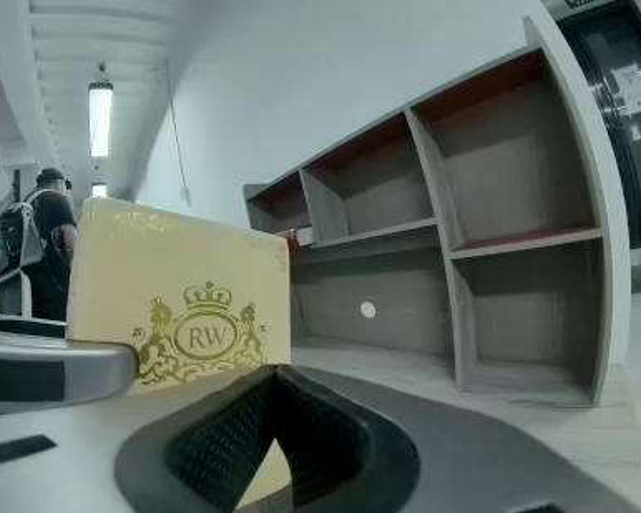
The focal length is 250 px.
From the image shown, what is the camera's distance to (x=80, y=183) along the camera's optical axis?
2648 mm

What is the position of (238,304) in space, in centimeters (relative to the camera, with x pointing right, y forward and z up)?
(-5.6, 16.5, -3.4)

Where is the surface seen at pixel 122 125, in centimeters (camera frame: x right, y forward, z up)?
(-211.2, 198.9, 141.7)

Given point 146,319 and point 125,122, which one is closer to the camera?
point 146,319

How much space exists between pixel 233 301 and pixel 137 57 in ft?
7.804

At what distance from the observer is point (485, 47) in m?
0.382

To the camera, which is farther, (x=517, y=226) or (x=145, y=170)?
(x=145, y=170)

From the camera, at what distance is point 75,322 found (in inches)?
3.66

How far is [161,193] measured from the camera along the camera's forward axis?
199.5cm

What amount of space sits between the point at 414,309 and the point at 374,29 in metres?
0.746

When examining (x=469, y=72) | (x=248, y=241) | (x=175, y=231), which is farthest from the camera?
(x=469, y=72)

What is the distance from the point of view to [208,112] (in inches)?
45.87

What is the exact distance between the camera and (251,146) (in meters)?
0.971

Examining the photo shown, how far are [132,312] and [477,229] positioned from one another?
0.583m

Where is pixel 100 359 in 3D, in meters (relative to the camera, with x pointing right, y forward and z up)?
(-0.101, 0.087, -0.051)

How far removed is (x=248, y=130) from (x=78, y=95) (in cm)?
201.9

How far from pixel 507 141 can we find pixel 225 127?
1.143 m

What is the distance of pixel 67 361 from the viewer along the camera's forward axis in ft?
0.242

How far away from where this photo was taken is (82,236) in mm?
102

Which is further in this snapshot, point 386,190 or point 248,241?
point 386,190

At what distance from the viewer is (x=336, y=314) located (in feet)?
2.729

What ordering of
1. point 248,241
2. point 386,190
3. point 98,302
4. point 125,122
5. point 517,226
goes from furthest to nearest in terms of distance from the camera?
1. point 125,122
2. point 386,190
3. point 517,226
4. point 248,241
5. point 98,302

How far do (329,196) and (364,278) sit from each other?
25.2 cm
